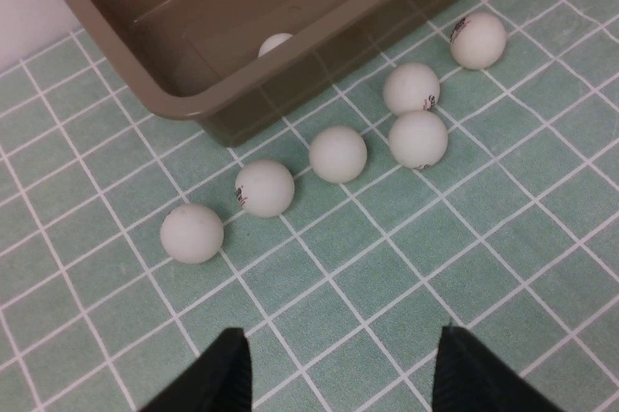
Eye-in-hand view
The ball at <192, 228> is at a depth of 13.9 inches.
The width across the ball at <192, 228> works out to 1.6 inches.
